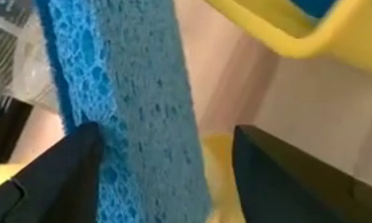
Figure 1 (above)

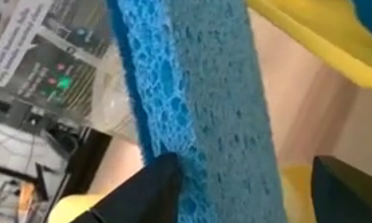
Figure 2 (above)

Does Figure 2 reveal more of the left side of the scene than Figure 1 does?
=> yes
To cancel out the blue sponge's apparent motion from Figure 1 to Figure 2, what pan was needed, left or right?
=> right
